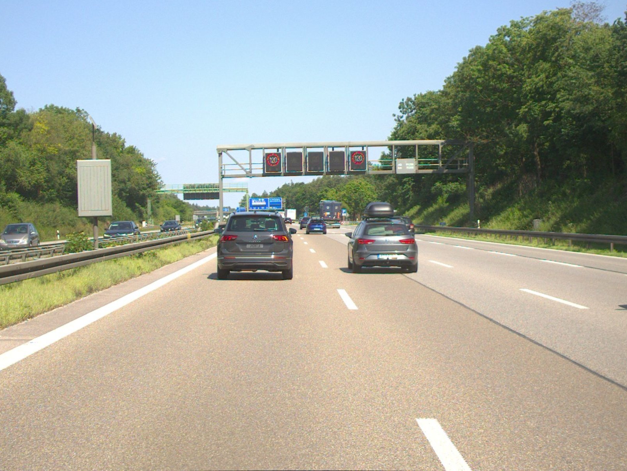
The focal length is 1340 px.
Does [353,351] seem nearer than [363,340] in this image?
Yes

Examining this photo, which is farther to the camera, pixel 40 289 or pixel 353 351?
pixel 40 289

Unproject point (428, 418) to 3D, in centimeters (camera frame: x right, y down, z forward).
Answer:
(87, 137, 1020)

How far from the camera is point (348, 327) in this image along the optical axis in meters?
18.6

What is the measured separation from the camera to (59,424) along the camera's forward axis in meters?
9.82

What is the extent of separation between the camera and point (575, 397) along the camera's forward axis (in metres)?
11.3

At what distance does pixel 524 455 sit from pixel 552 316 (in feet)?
38.1

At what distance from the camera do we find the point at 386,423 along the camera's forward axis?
9987 millimetres

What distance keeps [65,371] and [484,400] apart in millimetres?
4271

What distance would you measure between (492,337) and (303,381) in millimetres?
5124

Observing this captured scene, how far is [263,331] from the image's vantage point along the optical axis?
17.7 meters

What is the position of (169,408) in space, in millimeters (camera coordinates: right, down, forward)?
(-1142, 1359, 10610)

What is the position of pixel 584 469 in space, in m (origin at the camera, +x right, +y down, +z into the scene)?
(1.64, 1.40, 8.13)

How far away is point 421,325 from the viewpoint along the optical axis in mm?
18913

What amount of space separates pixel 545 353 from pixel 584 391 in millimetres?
3284

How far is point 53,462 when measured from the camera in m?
8.25

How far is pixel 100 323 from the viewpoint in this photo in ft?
61.3

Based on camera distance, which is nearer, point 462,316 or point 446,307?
point 462,316

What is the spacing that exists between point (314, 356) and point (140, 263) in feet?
62.6

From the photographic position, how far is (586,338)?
1672 cm

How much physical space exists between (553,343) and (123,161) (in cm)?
2579

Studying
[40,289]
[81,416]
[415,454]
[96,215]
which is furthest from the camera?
[96,215]

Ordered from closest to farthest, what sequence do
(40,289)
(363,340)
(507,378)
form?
(507,378), (363,340), (40,289)
